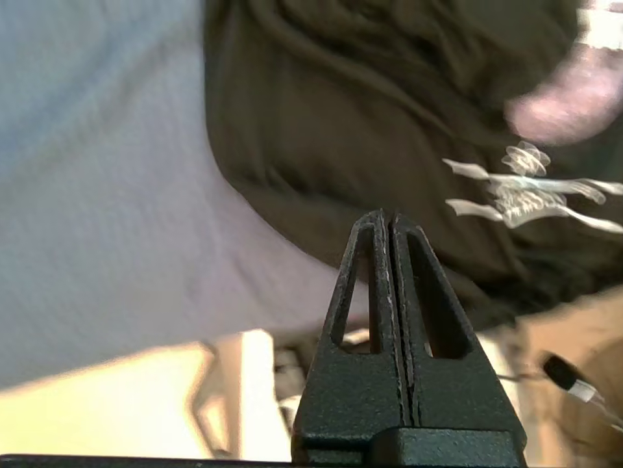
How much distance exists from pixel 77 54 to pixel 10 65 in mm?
30

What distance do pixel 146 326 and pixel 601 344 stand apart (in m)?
1.17

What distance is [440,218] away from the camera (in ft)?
0.82

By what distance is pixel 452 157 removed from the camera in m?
0.24

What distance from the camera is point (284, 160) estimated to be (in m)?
0.23

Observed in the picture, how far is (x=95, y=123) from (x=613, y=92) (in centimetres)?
28.9

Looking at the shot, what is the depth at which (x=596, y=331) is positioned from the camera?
1.01 m

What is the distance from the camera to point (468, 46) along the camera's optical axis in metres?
0.22

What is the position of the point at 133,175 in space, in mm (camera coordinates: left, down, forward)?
(93, -30, 231)

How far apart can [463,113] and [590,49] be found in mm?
82

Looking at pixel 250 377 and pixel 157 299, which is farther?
pixel 250 377

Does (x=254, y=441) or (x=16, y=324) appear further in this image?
(x=254, y=441)

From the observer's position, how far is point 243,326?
28.7 cm

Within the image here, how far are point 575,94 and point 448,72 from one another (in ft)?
0.27

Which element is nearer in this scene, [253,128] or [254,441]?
[253,128]

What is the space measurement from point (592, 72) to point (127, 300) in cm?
30.5

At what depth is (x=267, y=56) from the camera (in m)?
0.22

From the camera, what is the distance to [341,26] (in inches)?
8.32

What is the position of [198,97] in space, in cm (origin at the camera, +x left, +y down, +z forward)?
(5.8, -7.0, 22.5)

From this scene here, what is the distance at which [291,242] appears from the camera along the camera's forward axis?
251mm

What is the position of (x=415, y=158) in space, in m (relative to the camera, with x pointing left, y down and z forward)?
(-0.061, -0.044, 0.243)
